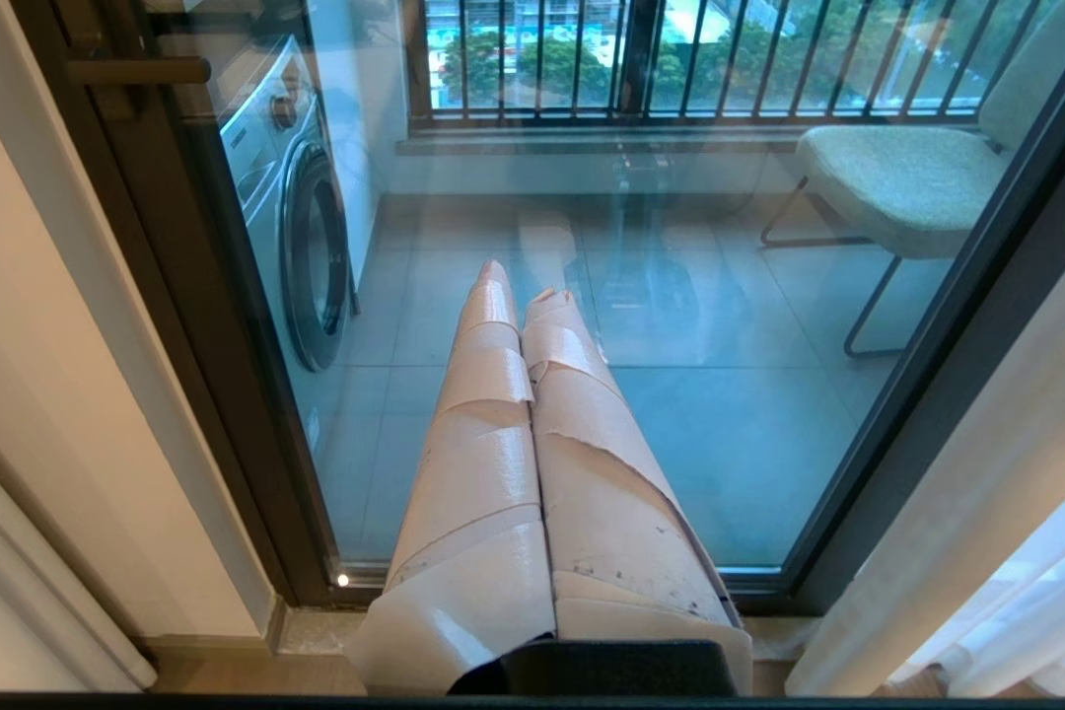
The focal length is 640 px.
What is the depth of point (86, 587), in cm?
100.1
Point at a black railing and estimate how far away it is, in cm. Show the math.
Location: (556, 62)
Endpoints: (409, 64), (1006, 64)
Span in pixels = 1006 - 409 = 597 px
Actual span ≈ 55.1 cm
Depth = focal length × actual span / span in pixels = 640 × 55.1 / 597 = 59.1 cm
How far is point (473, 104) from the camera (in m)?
0.635
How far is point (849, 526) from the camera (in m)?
0.983
